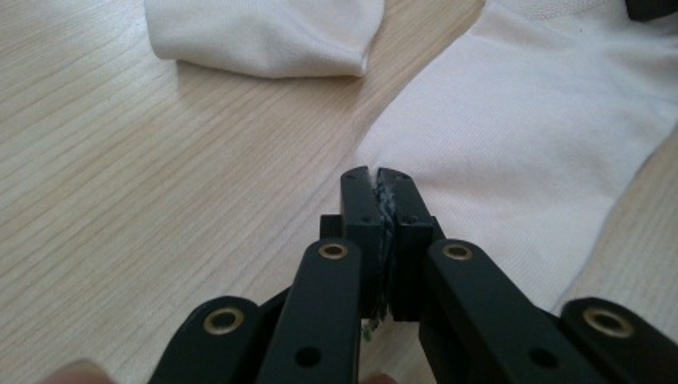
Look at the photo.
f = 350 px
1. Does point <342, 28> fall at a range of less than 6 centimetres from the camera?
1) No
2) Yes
1)
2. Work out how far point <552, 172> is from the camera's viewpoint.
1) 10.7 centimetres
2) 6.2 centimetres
1)
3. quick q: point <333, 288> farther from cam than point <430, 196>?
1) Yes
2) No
2)
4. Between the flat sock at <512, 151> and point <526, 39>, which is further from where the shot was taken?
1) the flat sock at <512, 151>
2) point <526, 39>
2)
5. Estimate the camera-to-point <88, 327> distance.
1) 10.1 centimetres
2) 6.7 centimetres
1)
